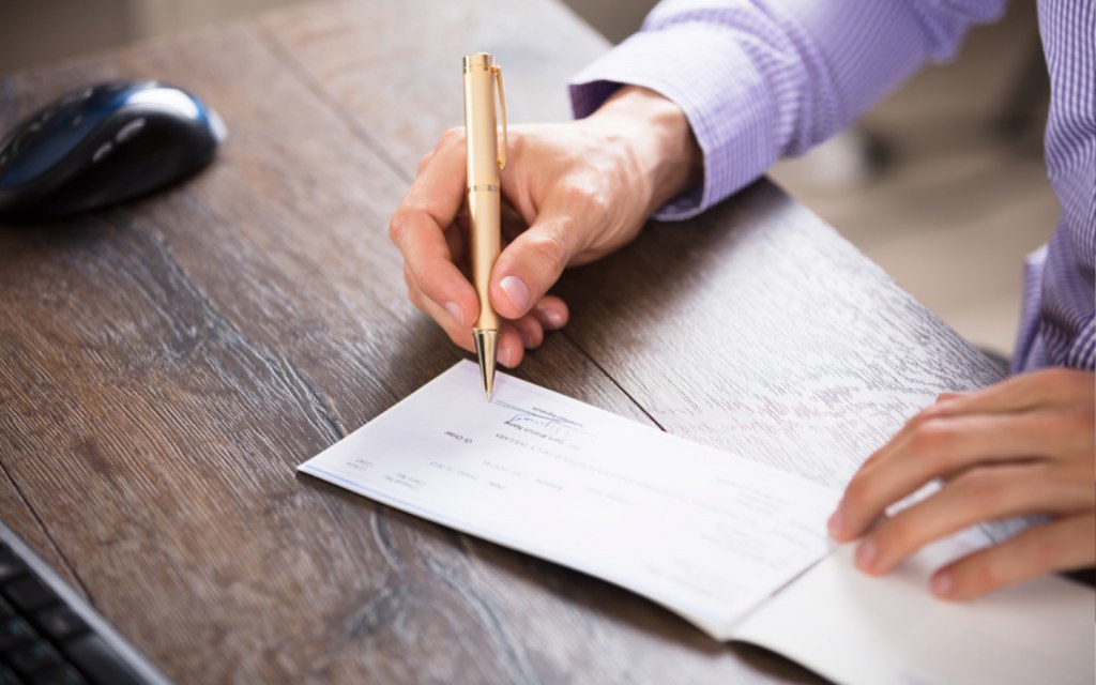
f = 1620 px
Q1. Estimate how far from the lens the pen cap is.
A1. 0.628 m

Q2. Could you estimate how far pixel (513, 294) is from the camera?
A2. 0.614 m

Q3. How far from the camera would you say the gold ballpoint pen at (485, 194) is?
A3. 0.628 m

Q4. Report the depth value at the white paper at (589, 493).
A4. 0.561 m

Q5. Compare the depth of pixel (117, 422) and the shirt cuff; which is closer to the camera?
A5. Pixel (117, 422)

